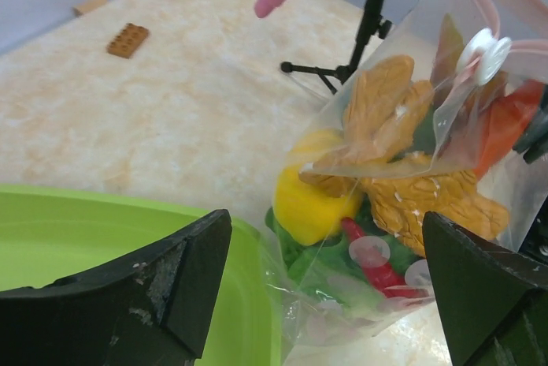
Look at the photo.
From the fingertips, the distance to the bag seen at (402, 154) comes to 72 mm.
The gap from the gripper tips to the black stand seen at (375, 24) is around 322 mm.
